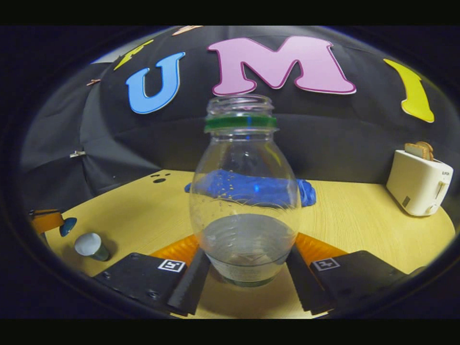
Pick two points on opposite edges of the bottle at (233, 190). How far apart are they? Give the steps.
Real size ≈ 6.5 cm
Edges: (190, 193), (298, 187)
Size in the image = √((298 - 190)² + (193 - 187)²) = 108 px
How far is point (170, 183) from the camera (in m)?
0.53
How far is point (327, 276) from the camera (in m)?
0.06
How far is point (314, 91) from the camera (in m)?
0.29
